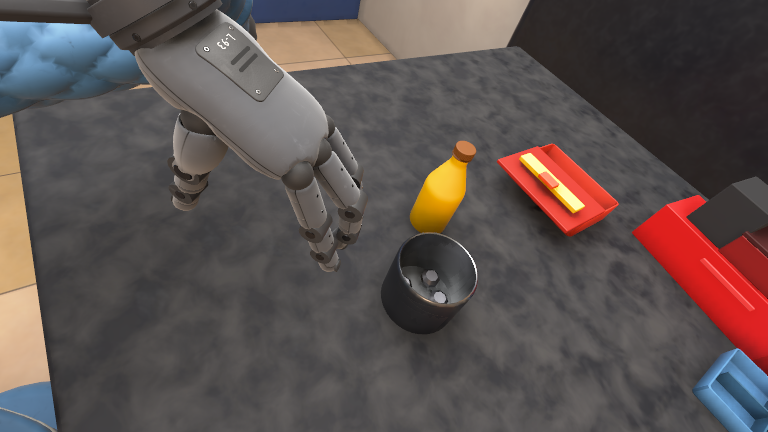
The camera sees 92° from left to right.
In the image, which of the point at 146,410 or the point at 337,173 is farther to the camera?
the point at 146,410

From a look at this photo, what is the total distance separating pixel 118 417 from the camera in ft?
1.249

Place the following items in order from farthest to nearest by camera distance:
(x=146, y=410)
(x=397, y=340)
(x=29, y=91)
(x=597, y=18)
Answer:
(x=597, y=18) > (x=397, y=340) > (x=146, y=410) > (x=29, y=91)

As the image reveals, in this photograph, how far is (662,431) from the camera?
0.509 m

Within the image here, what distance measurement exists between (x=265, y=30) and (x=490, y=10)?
4.555 feet

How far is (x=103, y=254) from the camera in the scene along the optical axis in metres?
0.478

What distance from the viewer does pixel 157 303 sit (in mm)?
457

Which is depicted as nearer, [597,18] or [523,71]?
[523,71]

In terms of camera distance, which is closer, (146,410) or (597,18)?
(146,410)

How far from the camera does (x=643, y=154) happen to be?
95.5 cm

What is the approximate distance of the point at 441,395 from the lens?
1.540 feet

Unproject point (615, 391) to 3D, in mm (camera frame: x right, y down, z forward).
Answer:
(327, 248, 529)

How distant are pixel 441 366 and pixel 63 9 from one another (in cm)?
48.7

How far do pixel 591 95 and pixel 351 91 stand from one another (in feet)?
2.913

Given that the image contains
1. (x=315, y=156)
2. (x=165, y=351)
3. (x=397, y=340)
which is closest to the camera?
(x=315, y=156)

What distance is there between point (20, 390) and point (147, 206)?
0.699m

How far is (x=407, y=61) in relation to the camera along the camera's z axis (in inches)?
37.95

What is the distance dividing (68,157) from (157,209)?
16.3 cm

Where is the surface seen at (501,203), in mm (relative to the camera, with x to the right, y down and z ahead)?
(225, -24, 715)

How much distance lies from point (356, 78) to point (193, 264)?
1.835ft

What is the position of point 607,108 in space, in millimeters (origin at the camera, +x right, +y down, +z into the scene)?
(731, -352, 1224)

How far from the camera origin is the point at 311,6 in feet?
8.159

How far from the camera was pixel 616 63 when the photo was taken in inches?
45.80
